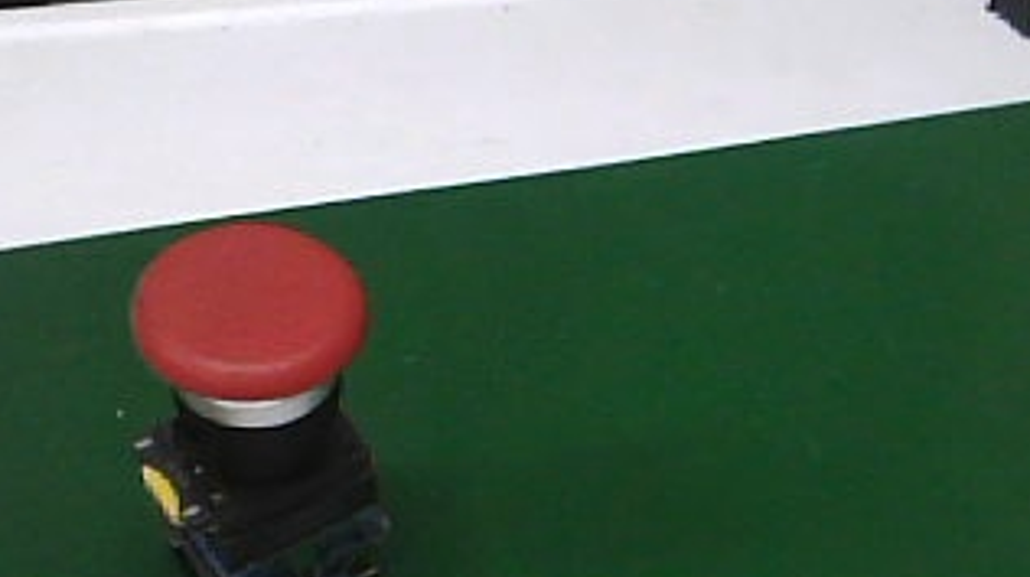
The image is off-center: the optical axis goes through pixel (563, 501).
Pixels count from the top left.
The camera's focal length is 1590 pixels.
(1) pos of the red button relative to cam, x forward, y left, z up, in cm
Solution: (26.1, 5.2, 3.1)
